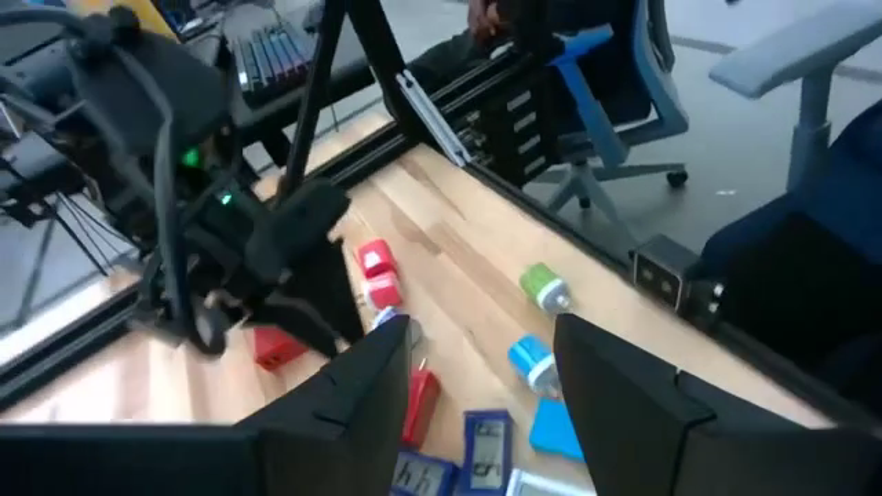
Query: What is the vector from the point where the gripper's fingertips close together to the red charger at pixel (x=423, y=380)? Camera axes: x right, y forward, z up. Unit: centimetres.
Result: (-2.7, 25.0, -8.5)
